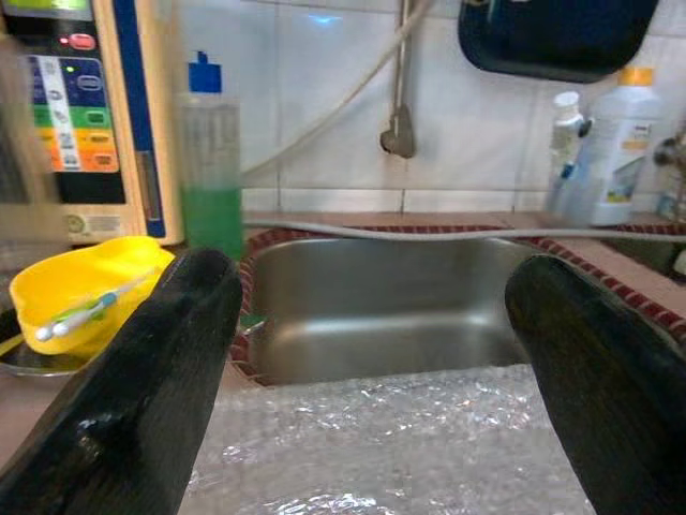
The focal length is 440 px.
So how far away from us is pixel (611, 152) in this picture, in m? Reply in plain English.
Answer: Seen from the camera, pixel (611, 152) lies at a depth of 0.605 m.
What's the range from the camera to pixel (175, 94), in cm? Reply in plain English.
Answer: Along the camera's viewing axis, pixel (175, 94) is 40.0 cm out.
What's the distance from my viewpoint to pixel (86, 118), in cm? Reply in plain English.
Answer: The camera is separated from pixel (86, 118) by 38.2 cm.
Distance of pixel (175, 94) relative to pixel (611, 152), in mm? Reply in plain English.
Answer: The real-world distance between pixel (611, 152) and pixel (175, 94) is approximately 572 mm.
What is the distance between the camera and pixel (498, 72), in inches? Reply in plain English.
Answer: In camera coordinates, pixel (498, 72) has a depth of 23.8 in.
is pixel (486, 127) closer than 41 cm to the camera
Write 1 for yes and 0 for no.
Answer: 0
